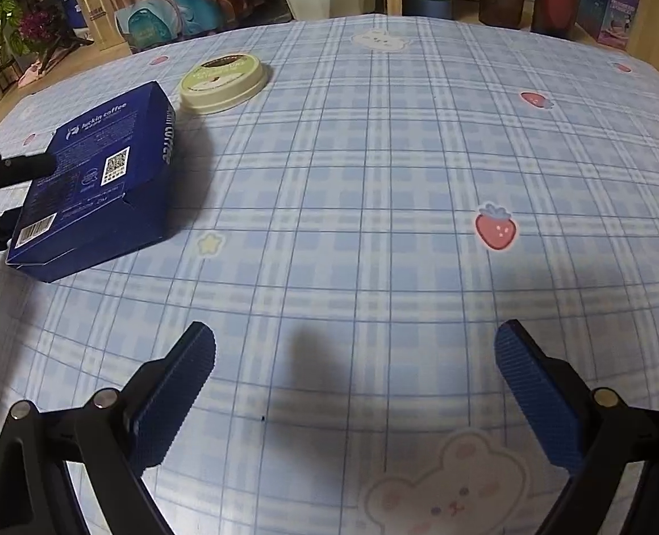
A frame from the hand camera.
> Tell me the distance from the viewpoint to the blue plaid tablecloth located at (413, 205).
0.193 m
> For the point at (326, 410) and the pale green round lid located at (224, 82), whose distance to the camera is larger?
the pale green round lid located at (224, 82)
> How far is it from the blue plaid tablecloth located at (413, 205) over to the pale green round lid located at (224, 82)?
0.201 m
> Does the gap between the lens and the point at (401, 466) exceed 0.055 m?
yes
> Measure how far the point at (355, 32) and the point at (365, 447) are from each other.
0.394 m
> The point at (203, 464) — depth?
0.133 m
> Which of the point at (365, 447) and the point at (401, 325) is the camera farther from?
the point at (401, 325)
